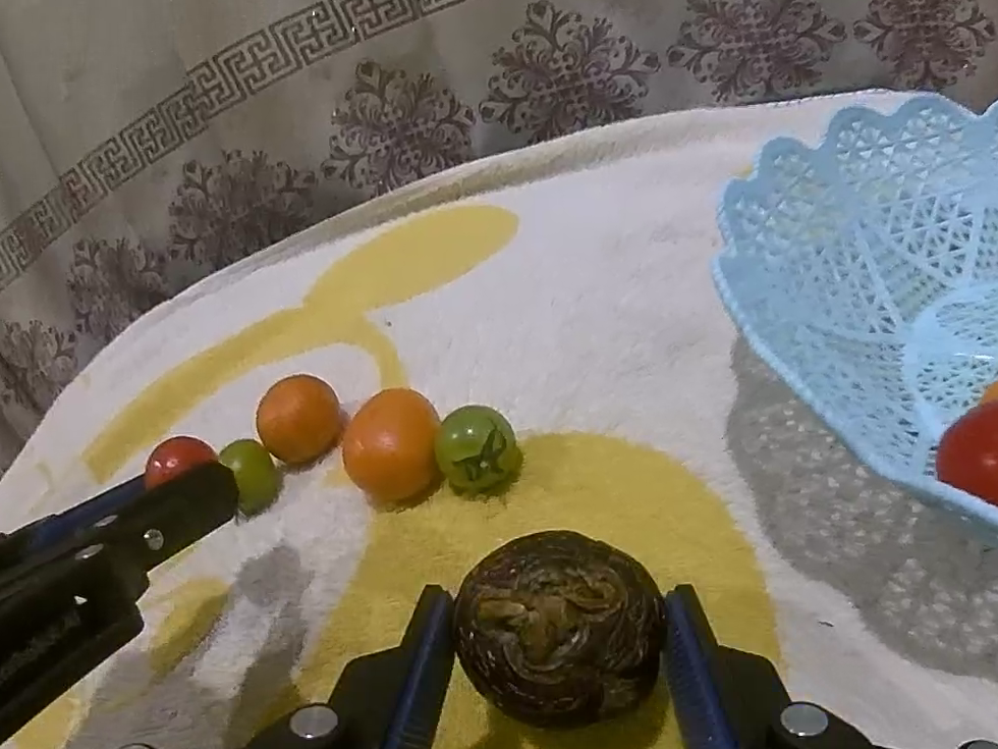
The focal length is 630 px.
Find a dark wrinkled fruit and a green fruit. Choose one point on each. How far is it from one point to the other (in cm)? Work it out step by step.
Dark wrinkled fruit: at (557, 623), depth ≈ 10.7 cm
Green fruit: at (478, 452), depth ≈ 19.5 cm
Offset in the image plane ≈ 3.8 cm
Depth offset = 19.5 − 10.7 = 8.8 cm
Distance = √(offset in the image plane² + depth offset²) = √(3.8² + 8.8²) = 9.6 cm
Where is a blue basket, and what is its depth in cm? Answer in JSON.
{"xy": [925, 255], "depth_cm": 19.4}
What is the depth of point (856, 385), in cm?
16.1
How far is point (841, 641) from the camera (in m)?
0.128
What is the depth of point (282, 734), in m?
0.072
